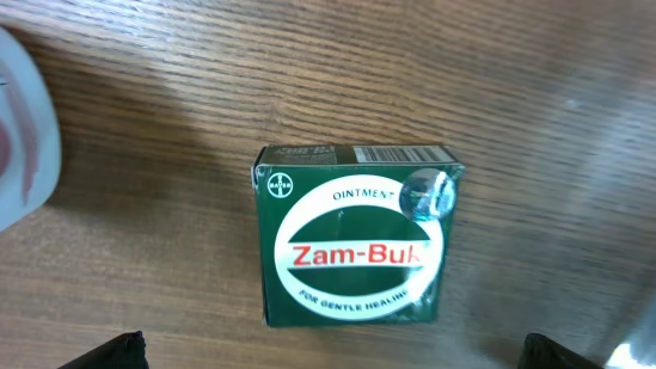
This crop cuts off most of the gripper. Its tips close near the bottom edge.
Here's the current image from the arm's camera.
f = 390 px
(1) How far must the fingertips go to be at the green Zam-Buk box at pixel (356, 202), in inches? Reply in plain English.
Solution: From the fingertips, the distance to the green Zam-Buk box at pixel (356, 202) comes to 1.9 in.
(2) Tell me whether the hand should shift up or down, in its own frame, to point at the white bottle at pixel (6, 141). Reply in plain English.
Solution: For pointing at the white bottle at pixel (6, 141), the required vertical shift in the gripper's own frame is up.
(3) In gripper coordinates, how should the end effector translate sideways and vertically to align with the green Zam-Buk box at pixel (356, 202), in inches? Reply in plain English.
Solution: To center the green Zam-Buk box at pixel (356, 202) on the tool axis, the gripper moves 0.3 in to the right and 0.9 in up.
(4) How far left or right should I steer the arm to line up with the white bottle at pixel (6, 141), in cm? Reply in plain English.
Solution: Laterally, the white bottle at pixel (6, 141) lies away from the gripper tips by 9.6 cm to the left.
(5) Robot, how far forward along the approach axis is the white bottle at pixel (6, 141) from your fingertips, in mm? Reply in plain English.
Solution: The along-axis distance from the fingertips to the white bottle at pixel (6, 141) works out to 40 mm.
